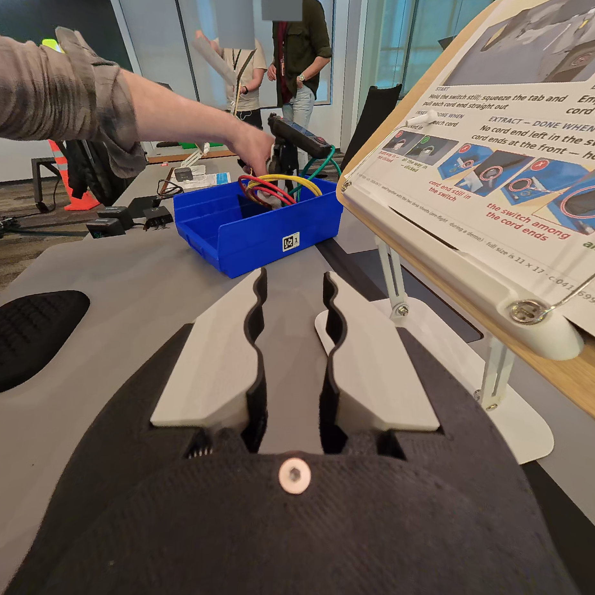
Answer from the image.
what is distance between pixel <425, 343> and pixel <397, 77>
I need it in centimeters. 604.4 centimeters
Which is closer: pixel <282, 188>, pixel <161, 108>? pixel <161, 108>
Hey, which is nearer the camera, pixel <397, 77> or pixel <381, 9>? pixel <381, 9>
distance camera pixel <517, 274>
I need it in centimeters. 12.5 centimeters
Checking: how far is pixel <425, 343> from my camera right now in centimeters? 31.8 centimeters
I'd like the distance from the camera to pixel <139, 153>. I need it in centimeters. 44.0 centimeters
